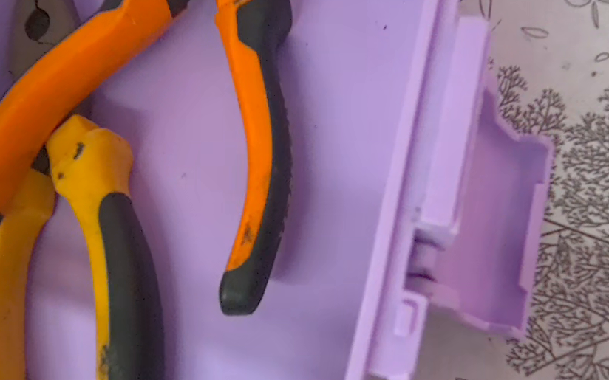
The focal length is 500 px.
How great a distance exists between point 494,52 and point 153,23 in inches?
4.03

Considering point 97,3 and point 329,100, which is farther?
point 97,3

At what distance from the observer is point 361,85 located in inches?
5.67

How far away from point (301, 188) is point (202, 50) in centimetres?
5.5

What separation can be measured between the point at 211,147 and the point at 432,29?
76mm

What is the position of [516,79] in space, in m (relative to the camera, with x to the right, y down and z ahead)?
(0.062, -0.029, 0.147)

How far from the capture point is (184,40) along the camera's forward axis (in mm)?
161

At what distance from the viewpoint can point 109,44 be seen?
0.151 metres

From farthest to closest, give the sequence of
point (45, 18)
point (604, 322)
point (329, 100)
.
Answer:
point (45, 18) > point (329, 100) > point (604, 322)

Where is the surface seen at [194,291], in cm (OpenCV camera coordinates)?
(-3.0, 2.7, 13.5)

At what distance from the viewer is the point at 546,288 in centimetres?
12.8

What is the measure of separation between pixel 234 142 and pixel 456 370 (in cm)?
8.5

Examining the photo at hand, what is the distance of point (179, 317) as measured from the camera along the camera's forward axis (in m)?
0.134

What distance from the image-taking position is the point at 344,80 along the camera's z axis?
14.6 cm

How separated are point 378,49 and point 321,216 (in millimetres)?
49

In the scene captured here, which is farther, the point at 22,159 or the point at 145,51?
the point at 145,51

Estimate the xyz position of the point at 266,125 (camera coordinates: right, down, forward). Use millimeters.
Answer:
(-10, -15, 130)

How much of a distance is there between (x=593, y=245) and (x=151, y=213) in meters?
0.121

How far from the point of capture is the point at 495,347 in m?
0.127

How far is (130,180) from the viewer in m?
0.149

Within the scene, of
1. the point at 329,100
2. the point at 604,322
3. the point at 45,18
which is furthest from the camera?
the point at 45,18

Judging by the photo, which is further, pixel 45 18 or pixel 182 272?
pixel 45 18

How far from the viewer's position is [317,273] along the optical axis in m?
0.129
